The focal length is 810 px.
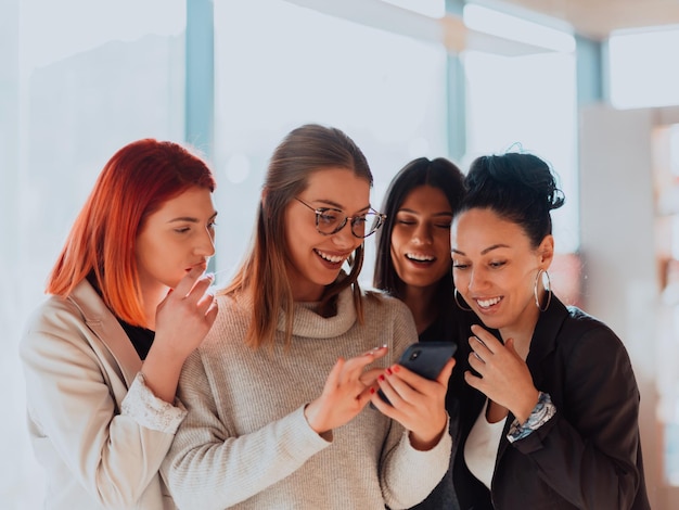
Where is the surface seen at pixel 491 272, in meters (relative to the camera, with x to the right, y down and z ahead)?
(0.33, 0.04, 1.75)

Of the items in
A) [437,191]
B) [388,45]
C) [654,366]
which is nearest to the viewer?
[437,191]

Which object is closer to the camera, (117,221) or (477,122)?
(117,221)

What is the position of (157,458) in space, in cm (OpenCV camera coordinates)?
(-34, 38, 151)

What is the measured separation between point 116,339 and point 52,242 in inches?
42.4

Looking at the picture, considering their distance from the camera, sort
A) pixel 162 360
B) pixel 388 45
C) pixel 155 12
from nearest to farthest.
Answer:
pixel 162 360
pixel 155 12
pixel 388 45

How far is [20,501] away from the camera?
7.70 ft

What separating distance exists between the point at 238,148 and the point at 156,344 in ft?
6.11

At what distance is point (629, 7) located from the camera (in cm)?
473

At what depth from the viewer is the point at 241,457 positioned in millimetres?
1475

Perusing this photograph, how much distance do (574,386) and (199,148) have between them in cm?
187

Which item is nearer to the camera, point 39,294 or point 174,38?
point 39,294

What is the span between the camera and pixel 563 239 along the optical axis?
89.8 inches

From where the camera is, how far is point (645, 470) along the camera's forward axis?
10.9 ft

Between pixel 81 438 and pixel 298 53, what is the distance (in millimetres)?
2480

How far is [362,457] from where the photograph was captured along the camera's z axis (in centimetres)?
162

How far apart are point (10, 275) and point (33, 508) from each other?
686 millimetres

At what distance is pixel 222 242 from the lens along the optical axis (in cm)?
329

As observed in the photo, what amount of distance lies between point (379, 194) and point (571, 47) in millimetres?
1875

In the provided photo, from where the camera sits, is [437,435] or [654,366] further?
[654,366]

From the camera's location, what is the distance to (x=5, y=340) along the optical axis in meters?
2.34

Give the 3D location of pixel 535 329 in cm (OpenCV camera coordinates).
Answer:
(43, 16, 178)

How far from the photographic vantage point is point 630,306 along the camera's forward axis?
3660mm
